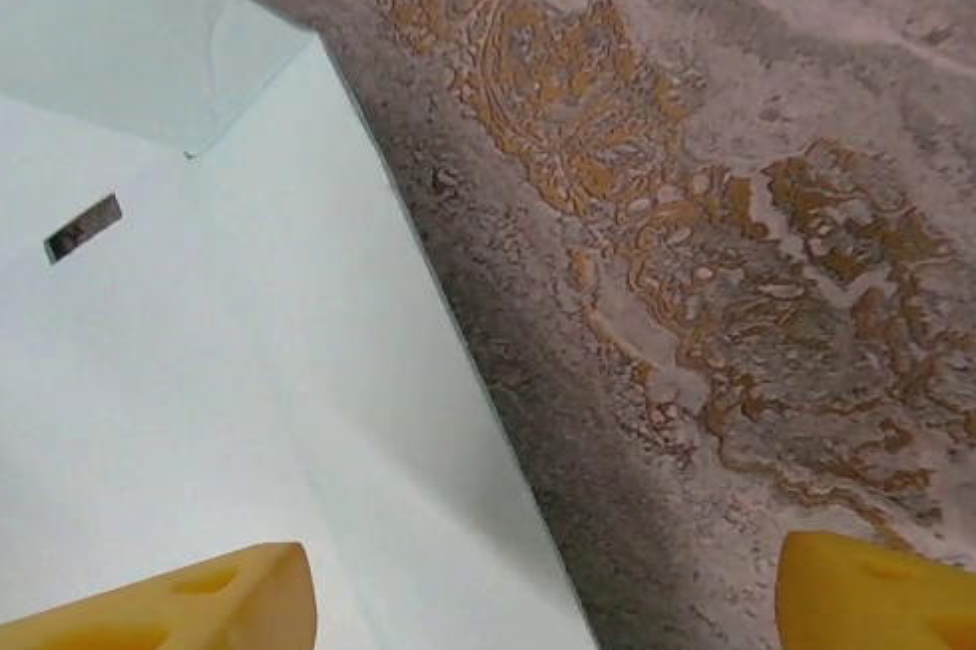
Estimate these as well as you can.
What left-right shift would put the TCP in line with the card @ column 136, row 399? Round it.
8 cm to the left
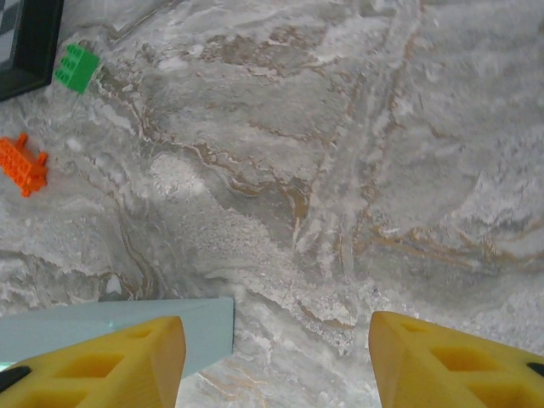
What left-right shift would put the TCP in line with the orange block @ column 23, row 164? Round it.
29 cm to the left
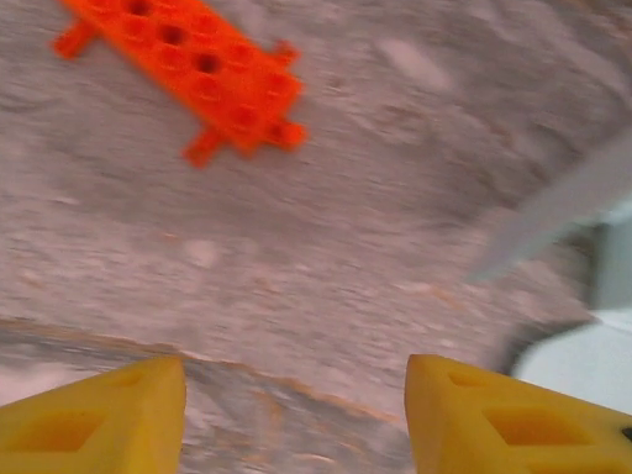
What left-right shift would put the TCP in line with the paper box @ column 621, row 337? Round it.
13 cm to the right
